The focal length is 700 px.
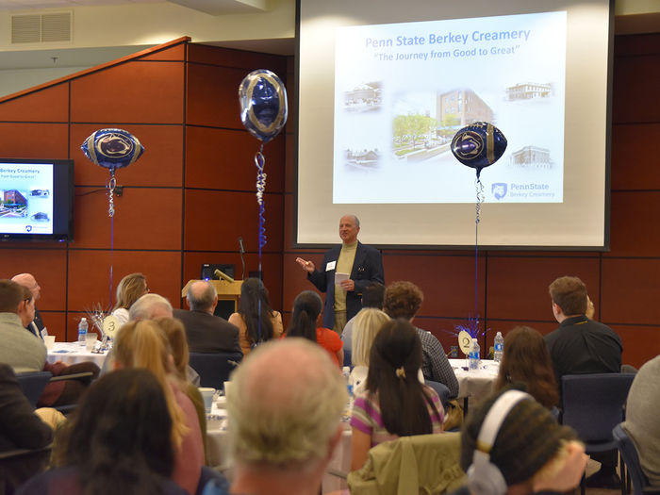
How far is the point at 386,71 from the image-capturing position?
7.02m

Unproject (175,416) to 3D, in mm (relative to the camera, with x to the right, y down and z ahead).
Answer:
(-440, 482, 2002)

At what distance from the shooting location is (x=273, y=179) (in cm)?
805

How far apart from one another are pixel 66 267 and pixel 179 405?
595 cm

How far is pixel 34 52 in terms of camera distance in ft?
28.3

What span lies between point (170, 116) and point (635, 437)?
594 cm

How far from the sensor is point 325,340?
405cm

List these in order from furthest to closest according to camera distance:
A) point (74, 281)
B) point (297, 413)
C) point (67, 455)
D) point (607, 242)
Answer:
point (74, 281) → point (607, 242) → point (67, 455) → point (297, 413)

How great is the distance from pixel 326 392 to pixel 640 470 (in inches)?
90.2

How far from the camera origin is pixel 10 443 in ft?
9.62

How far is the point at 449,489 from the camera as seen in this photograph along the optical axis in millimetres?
2271

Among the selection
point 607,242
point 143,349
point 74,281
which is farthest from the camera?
point 74,281

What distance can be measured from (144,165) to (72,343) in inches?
102

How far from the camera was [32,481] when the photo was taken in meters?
1.45

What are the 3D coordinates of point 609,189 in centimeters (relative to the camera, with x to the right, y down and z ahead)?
(256, -53, 641)

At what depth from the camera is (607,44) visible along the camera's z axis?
6.41 metres

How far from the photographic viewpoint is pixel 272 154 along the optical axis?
8016 millimetres

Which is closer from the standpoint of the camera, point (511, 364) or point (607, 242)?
point (511, 364)

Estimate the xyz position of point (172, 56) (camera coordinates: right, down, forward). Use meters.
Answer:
(-1.71, -2.07, 7.57)

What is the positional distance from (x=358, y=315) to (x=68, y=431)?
1931 mm

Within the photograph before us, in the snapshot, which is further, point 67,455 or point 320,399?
point 67,455

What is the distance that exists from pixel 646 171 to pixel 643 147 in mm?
241

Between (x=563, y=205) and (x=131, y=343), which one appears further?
(x=563, y=205)
